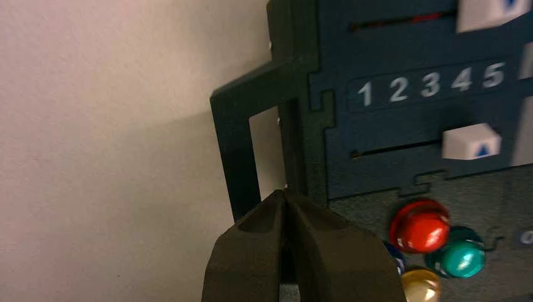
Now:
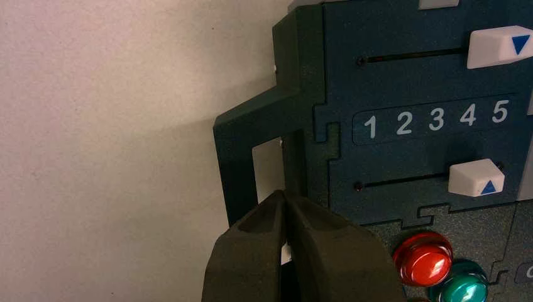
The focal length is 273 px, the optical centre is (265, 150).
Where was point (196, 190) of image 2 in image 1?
[198, 175]
